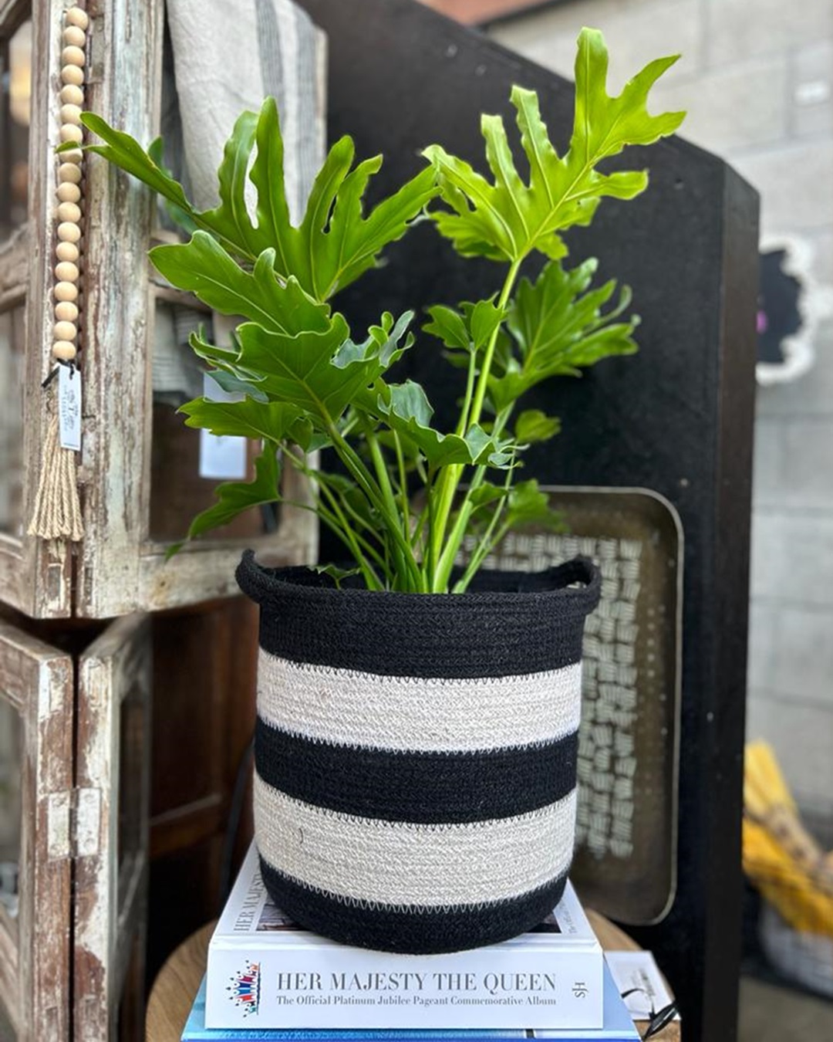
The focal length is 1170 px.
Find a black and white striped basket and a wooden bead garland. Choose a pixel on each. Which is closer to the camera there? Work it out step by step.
Black and white striped basket: pixel (419, 752), depth ≈ 87.8 cm
Wooden bead garland: pixel (65, 289), depth ≈ 96.6 cm
Depths: 87.8 < 96.6
Answer: black and white striped basket
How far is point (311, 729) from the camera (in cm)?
90.3
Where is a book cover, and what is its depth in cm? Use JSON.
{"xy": [397, 984], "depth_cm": 90.7}
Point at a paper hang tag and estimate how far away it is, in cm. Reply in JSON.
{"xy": [220, 445], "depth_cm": 122.7}
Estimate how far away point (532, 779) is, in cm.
91.1
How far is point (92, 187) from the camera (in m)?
0.974
